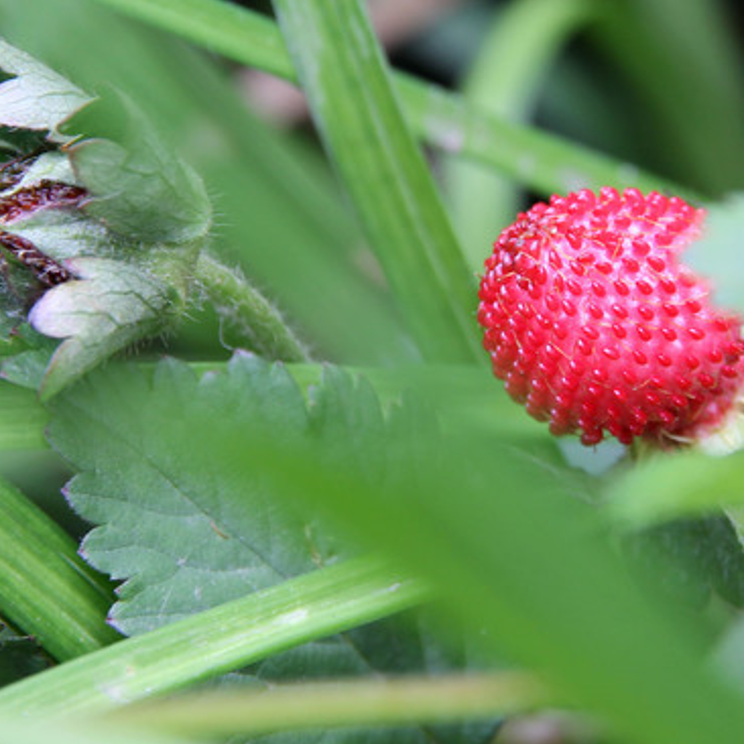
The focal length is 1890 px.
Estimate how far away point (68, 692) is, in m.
0.074
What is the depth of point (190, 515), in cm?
8.0
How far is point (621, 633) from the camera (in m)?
0.054
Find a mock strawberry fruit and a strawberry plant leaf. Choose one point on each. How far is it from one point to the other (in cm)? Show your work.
Mock strawberry fruit: at (612, 322), depth ~ 7.7 cm
Strawberry plant leaf: at (236, 523), depth ~ 8.1 cm
Offset in the image plane ~ 1.8 cm
Depth offset = 8.1 - 7.7 = 0.4 cm
Distance = sqrt(offset in the image plane**2 + depth offset**2) = sqrt(1.8**2 + 0.4**2) = 1.8 cm
